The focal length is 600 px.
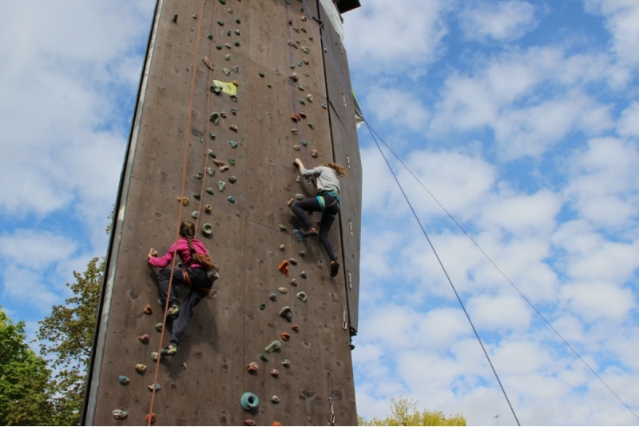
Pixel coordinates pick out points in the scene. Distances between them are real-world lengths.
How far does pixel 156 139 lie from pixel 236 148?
76 cm

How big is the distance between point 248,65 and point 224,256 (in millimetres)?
2297

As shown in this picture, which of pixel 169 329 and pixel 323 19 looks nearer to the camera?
pixel 169 329

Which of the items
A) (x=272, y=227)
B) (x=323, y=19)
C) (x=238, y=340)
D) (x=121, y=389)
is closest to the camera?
(x=121, y=389)

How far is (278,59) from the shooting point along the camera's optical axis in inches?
248

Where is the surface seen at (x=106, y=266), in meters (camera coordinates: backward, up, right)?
(-3.89, -0.35, -1.39)

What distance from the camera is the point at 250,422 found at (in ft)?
12.6

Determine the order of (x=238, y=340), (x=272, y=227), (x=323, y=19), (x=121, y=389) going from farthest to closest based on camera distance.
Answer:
(x=323, y=19) > (x=272, y=227) > (x=238, y=340) > (x=121, y=389)

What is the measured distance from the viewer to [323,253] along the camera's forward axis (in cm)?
526

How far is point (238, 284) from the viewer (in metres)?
4.40

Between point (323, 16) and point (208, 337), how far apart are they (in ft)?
16.6

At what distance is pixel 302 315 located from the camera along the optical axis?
4.71 metres

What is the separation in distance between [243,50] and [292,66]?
0.64 meters

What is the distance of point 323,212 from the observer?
529 centimetres

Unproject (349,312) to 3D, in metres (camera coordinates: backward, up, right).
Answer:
(-5.28, -0.87, 0.26)

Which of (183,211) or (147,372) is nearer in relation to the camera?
(147,372)

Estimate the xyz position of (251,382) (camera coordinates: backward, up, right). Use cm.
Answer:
(-403, -114, -46)

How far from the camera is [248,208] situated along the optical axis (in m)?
4.88

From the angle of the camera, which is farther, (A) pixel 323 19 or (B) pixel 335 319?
(A) pixel 323 19

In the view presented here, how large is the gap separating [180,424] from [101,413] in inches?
18.5

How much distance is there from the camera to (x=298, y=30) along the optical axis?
692 centimetres

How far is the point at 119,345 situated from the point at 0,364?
10.2 meters

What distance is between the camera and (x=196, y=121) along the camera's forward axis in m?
4.99
